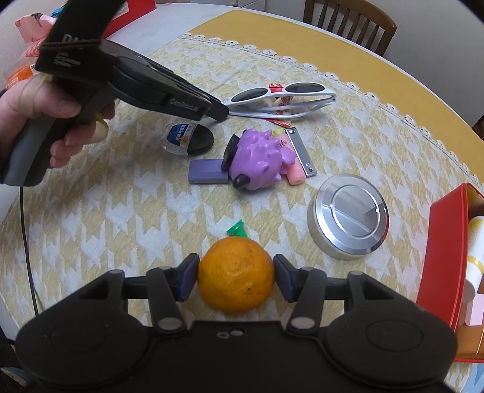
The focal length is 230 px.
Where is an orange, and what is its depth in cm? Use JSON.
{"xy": [237, 283], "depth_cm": 11.4}
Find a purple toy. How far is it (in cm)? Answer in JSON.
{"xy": [260, 165], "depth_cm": 16.6}
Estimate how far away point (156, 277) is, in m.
0.08
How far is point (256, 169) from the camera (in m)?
0.17
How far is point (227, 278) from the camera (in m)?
0.12
